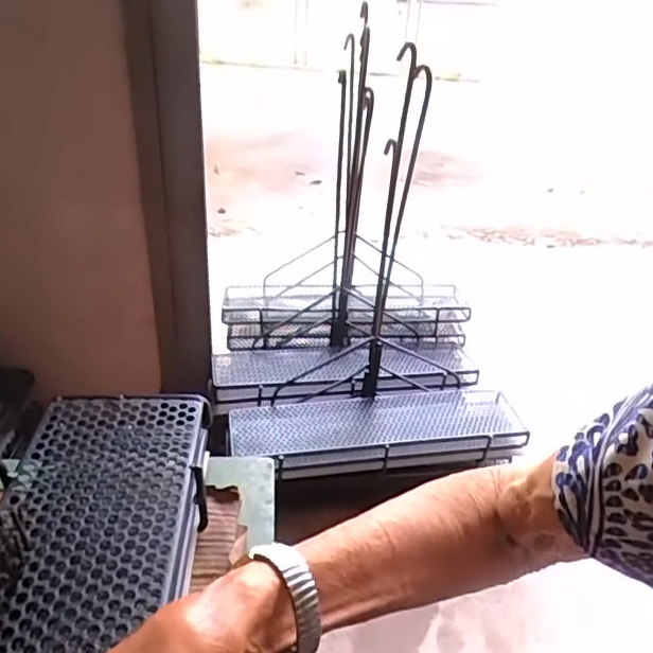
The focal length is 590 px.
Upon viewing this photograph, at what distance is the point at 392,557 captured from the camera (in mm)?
342

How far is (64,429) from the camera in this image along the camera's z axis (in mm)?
529

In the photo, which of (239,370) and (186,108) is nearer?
(186,108)

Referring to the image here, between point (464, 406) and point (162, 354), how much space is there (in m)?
0.72

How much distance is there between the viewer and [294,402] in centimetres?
131.4

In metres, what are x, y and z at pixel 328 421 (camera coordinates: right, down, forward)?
(0.003, 0.201, 1.255)

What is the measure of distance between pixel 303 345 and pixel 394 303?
313mm

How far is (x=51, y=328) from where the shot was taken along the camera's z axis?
1414mm

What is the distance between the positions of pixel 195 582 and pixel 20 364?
1099 millimetres

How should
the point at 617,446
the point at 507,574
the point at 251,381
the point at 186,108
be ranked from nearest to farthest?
the point at 617,446 < the point at 507,574 < the point at 186,108 < the point at 251,381

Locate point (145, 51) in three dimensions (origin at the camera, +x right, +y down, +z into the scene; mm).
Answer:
(-314, -478, 1029)

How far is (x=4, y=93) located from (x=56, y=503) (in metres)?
1.09

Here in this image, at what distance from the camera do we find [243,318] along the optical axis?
150.1 cm

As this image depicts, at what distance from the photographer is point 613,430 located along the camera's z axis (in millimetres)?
296

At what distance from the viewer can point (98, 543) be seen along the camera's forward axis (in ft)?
1.43

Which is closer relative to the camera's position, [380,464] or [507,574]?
[507,574]

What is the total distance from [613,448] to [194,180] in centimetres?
102.7

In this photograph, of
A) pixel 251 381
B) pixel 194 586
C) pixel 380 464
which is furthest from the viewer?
pixel 251 381

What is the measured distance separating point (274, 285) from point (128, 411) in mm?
1080

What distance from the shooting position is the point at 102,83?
1158 mm

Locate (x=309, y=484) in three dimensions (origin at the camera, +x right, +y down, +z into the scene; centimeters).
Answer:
(-3.7, 33.2, 123.8)

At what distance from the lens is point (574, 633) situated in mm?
1160

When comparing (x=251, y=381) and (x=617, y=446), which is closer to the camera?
(x=617, y=446)
